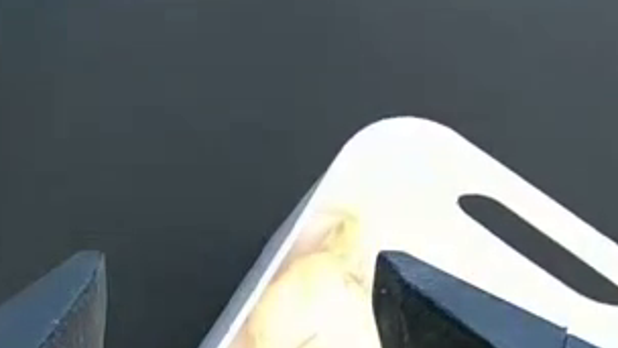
Query: Depth to the point at (586, 178), please.
Options: 29.6 centimeters | 57.6 centimeters
Result: 29.6 centimeters
Query: Check which of the point at (515, 100) and the point at (72, 64) is farther from the camera.
Options: the point at (515, 100) | the point at (72, 64)
Result: the point at (515, 100)
Query: What is the true 3D distance from the point at (72, 64) to the point at (120, 19)?
Options: 6.4 centimeters | 4.2 centimeters | 2.7 centimeters
Result: 2.7 centimeters
Query: Work out how far the point at (454, 76) is from the camera's viewpoint.
Options: 17.0 centimeters | 29.2 centimeters | 9.9 centimeters
Result: 29.2 centimeters
Query: Need depth of the point at (120, 19) from the camera.
Options: 25.5 centimeters | 36.2 centimeters
Result: 25.5 centimeters
Query: Tell me the distance between the camera and the point at (112, 157).
Options: 23.9 centimeters | 11.8 centimeters
Result: 23.9 centimeters
